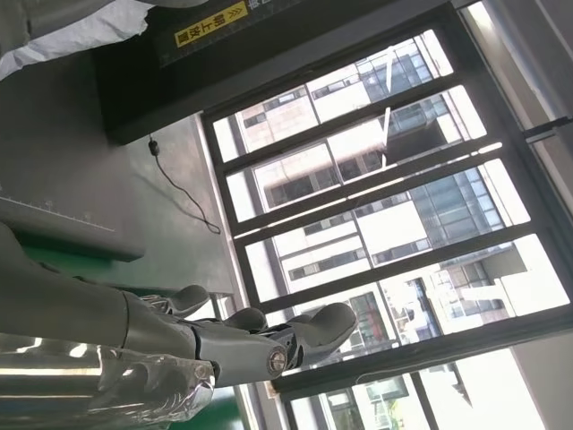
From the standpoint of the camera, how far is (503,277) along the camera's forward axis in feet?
7.058

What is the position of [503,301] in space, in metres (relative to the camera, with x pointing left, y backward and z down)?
(-1.141, -2.134, 0.458)

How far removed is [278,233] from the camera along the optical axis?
8.298 feet

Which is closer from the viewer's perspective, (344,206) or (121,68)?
(121,68)

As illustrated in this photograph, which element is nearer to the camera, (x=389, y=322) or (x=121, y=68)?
(x=121, y=68)

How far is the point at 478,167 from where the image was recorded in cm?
226.0

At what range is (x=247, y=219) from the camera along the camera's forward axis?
102.58 inches

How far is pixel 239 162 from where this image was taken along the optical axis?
2662mm

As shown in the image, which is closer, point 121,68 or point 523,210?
point 121,68

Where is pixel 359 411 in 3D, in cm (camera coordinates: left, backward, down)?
(-41.5, -223.9, 113.1)

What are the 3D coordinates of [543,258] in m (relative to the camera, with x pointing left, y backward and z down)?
(-1.312, -2.098, 0.224)

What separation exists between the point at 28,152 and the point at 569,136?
242.0 centimetres

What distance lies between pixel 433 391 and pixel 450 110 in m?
1.592

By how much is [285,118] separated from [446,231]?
1.243 metres

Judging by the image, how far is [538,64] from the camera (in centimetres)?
215.5

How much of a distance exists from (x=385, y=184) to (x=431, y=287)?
25.36 inches

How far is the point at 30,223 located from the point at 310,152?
2.358m

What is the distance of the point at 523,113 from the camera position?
86.80 inches

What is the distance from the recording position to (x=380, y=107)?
96.83 inches

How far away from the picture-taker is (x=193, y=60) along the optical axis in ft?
1.359

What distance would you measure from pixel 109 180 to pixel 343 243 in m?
2.102
